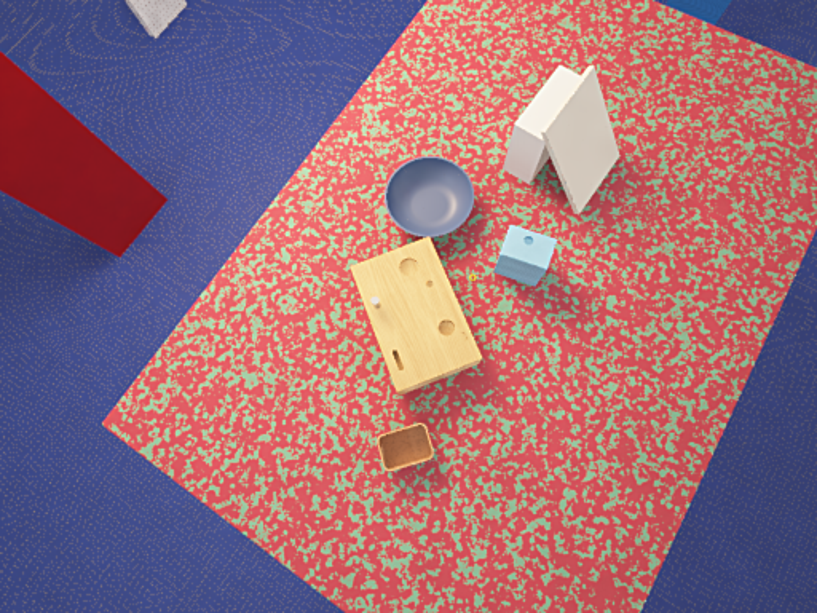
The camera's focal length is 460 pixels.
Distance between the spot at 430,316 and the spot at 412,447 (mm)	181
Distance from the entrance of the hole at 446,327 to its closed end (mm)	9
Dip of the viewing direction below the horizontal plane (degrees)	74
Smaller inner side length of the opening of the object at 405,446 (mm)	44
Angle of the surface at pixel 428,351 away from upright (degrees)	90
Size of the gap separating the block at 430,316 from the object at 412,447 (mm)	45
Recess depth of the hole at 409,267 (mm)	7
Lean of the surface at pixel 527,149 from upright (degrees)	0
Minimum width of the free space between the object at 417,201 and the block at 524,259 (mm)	63
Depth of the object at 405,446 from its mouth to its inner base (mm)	33
